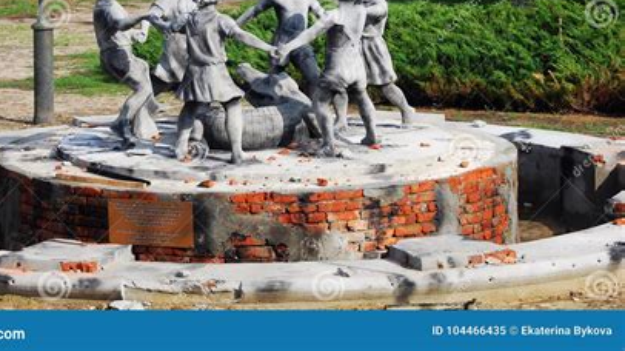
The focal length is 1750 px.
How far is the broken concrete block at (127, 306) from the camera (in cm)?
1137.9
